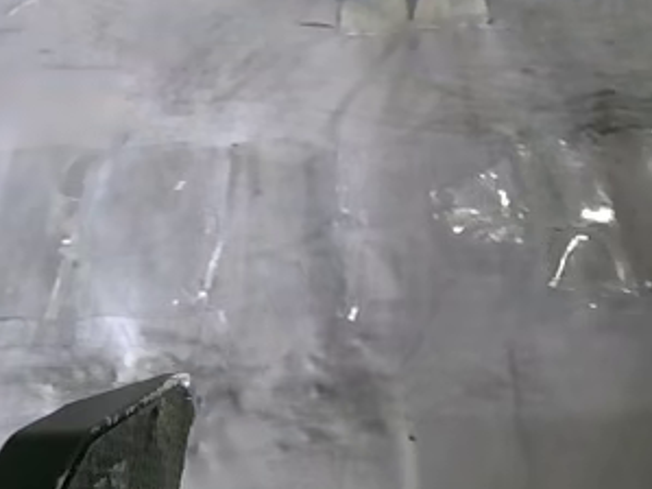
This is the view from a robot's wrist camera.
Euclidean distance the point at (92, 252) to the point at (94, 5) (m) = 0.077
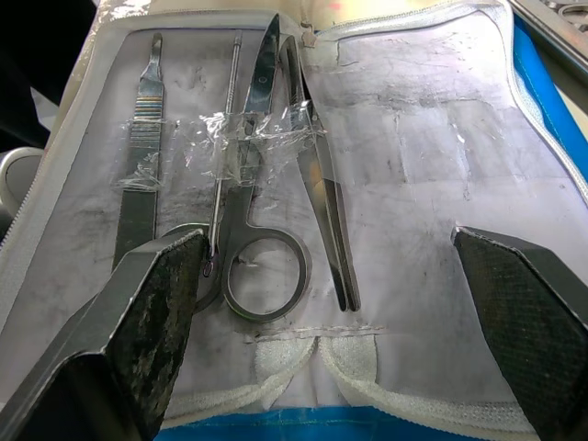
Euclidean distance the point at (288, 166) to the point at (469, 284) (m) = 0.064
